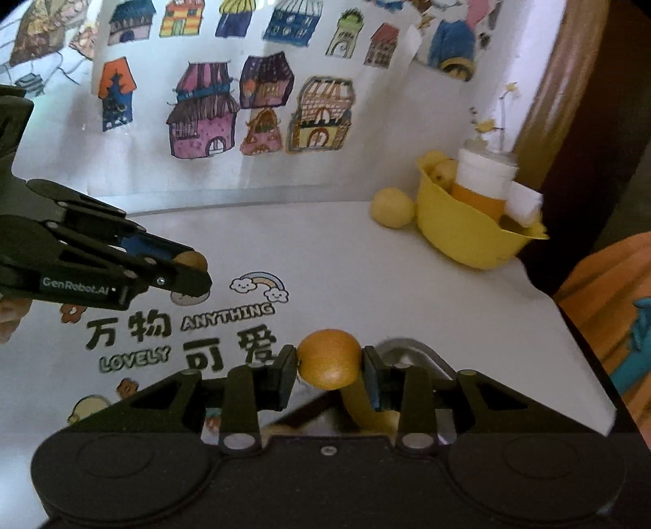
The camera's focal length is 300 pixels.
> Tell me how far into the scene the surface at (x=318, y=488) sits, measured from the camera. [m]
The surface at (x=318, y=488) sits about 0.044 m away.
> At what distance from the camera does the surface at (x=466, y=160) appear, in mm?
Depth: 349 mm.
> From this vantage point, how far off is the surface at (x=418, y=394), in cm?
Its depth is about 7.5 cm.
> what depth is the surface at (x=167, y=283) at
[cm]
I'd estimate 16.1 cm.
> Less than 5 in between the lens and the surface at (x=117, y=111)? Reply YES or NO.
NO.
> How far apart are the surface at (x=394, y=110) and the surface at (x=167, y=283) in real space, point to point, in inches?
About 14.3 in, straight-line.
